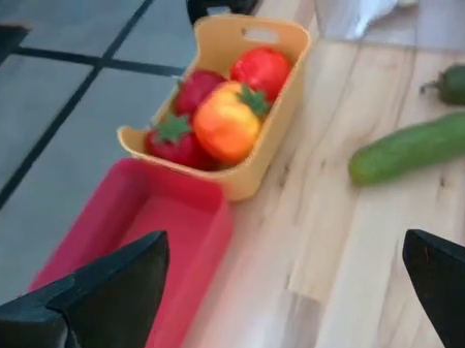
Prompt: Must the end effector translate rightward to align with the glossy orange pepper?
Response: No

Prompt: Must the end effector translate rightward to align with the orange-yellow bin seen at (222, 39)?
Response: No

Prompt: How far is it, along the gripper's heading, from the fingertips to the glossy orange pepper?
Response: The glossy orange pepper is 20.8 centimeters ahead.

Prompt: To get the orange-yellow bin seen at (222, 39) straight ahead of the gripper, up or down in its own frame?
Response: Shift up.

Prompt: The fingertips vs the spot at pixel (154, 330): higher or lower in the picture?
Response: In the picture, the fingertips appear higher than the spot at pixel (154, 330).

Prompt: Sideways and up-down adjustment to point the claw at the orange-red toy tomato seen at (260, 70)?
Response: Roughly 0.6 centimeters left and 5.3 centimeters up.

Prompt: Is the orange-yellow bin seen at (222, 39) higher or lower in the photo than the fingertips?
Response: In the photo, the orange-yellow bin seen at (222, 39) appears higher than the fingertips.

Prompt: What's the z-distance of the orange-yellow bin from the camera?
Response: The camera is 40.7 centimeters from the orange-yellow bin.

